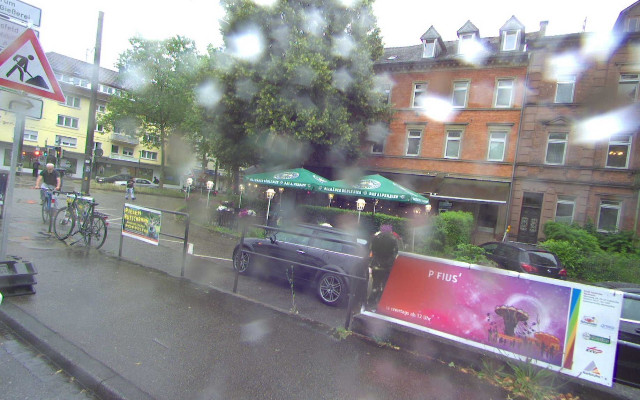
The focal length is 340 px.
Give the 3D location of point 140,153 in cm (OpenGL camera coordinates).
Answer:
(-2855, 707, -5522)

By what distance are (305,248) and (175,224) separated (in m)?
11.9

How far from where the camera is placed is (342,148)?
64.6 ft

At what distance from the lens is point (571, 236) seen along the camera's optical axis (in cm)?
1526

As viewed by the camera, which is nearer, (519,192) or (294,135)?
(294,135)

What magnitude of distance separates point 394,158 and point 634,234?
14487 millimetres

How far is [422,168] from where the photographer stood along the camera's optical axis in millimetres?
25021

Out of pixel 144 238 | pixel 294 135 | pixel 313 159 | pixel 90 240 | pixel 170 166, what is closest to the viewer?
pixel 144 238

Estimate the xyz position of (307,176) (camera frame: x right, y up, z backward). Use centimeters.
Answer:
(-58, 104, -1608)

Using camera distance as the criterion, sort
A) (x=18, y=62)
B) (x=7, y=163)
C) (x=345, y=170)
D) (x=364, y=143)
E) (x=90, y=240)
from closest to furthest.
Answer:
(x=18, y=62), (x=90, y=240), (x=364, y=143), (x=345, y=170), (x=7, y=163)

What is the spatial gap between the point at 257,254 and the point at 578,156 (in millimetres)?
21344

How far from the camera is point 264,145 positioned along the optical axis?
18.8m

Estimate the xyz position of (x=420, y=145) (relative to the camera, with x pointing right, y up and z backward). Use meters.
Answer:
(7.38, 3.83, -25.23)

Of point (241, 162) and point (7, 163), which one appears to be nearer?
point (241, 162)

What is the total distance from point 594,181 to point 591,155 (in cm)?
150

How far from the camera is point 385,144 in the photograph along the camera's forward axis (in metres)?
26.5

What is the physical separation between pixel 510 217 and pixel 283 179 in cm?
1535

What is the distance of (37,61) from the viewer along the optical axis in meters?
4.09

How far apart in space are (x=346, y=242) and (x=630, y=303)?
4421 millimetres

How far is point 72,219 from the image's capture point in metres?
7.90

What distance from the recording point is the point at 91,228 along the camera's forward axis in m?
7.47

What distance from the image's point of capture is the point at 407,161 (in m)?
25.6

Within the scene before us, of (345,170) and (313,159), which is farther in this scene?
(313,159)
